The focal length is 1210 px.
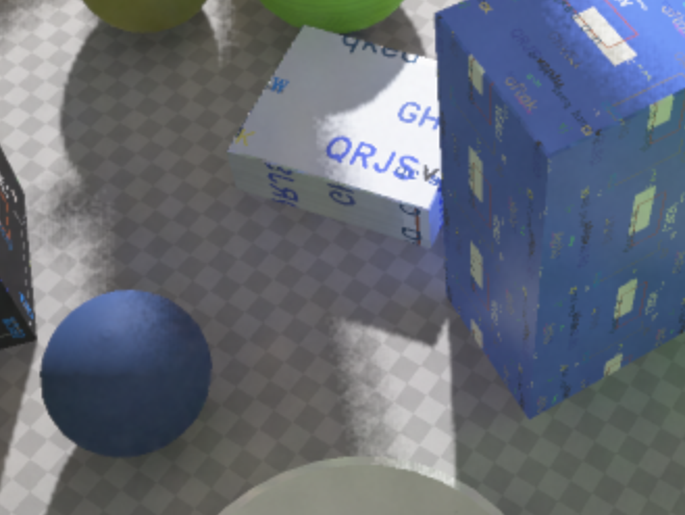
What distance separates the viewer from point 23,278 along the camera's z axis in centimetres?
47.9

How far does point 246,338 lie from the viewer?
1.545ft

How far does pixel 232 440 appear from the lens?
449mm

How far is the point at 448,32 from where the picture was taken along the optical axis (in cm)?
33.5

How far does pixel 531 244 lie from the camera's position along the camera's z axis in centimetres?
35.1

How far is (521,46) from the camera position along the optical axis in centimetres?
32.9
